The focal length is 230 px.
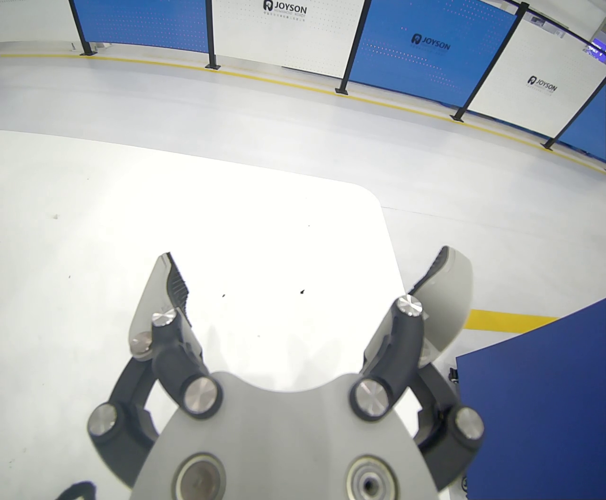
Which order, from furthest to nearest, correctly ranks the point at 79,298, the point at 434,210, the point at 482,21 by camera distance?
the point at 482,21 > the point at 434,210 > the point at 79,298

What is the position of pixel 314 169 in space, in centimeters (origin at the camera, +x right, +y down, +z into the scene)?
(16.3, -48.2, 149.9)

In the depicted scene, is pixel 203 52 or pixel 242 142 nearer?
pixel 242 142

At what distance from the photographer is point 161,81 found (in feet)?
6.586

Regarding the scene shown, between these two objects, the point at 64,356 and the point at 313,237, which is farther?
the point at 313,237

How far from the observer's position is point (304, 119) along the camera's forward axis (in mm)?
1899

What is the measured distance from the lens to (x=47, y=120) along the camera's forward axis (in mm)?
1453

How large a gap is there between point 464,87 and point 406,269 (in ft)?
8.082

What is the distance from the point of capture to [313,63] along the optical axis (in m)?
2.234

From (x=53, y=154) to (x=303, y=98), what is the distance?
88.78 inches

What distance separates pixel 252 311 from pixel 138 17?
317.7 centimetres

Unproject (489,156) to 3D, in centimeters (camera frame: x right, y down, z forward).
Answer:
(203.9, -86.9, 211.9)

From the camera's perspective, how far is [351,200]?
15.82 inches

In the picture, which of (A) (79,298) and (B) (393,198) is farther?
(B) (393,198)

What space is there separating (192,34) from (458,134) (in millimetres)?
2922

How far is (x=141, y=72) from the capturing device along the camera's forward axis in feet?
6.890

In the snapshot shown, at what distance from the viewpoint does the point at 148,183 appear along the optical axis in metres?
0.353

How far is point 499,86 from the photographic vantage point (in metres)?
2.194

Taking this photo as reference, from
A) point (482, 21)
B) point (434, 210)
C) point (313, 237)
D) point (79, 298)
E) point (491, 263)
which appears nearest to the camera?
point (79, 298)

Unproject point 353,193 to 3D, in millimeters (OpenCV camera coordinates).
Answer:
(117, -89, 413)

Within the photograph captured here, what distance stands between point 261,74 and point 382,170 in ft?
5.907

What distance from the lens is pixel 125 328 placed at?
224mm

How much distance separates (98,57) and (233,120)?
197.9cm
